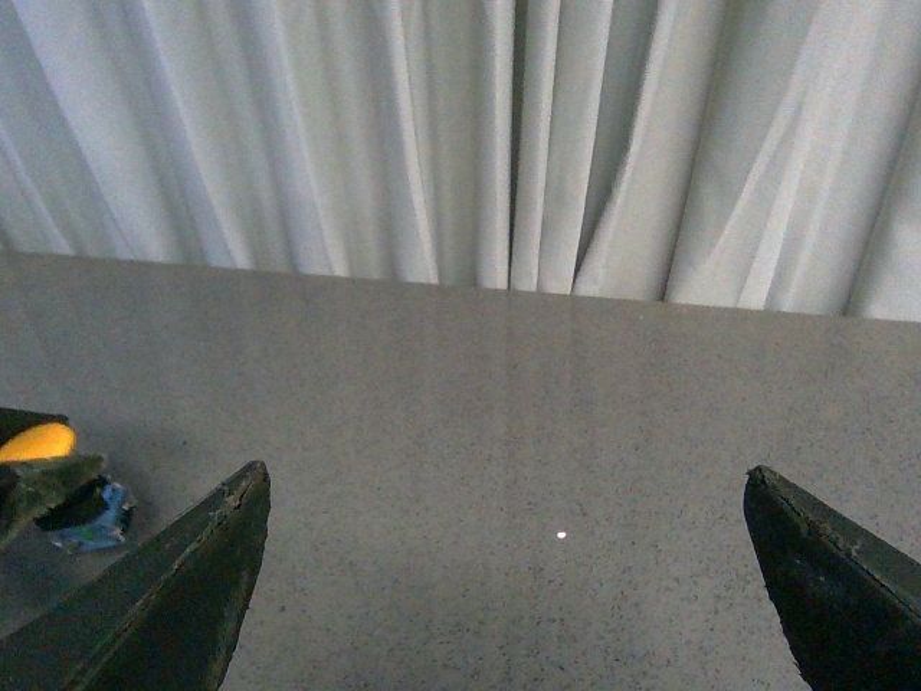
fingertip advance needed to reach the yellow button: 172 millimeters
the yellow button offset left or right of the jaws: 237 millimeters to the left
